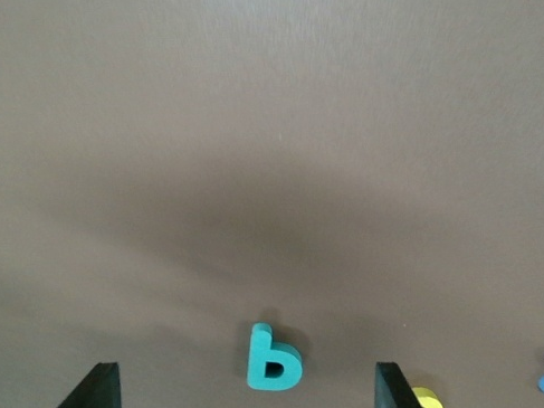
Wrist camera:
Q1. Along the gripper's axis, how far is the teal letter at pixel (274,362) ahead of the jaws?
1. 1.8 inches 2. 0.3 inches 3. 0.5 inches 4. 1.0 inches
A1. 1

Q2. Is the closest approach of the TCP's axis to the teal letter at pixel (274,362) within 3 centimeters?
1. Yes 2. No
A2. 1

